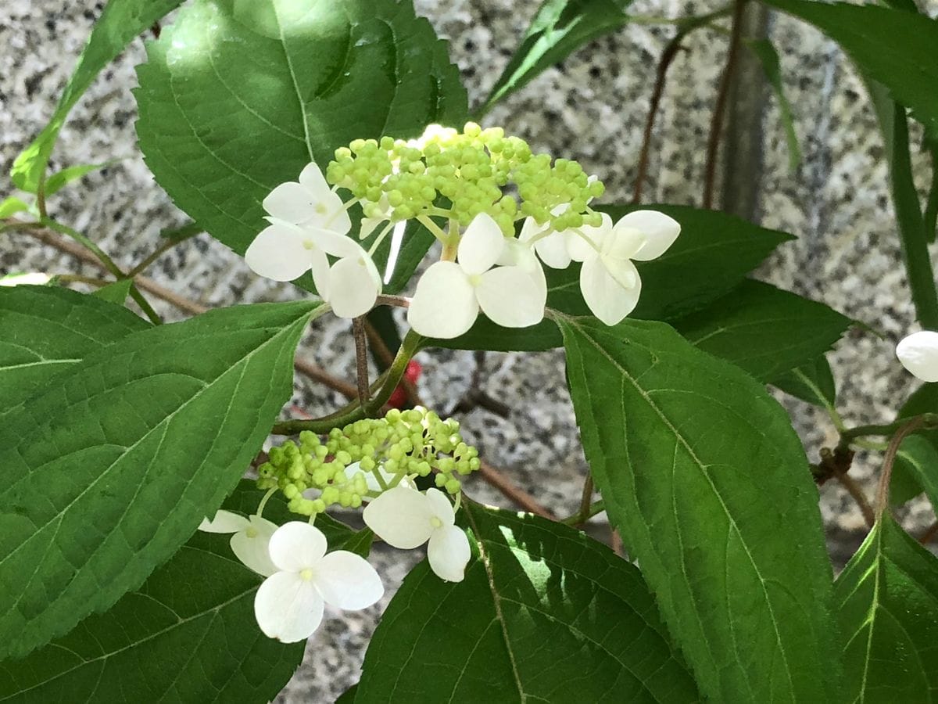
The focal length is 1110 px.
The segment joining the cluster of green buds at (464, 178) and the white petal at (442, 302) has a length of 0.02m.
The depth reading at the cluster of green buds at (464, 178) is 0.20m.
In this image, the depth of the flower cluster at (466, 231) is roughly 0.19m.
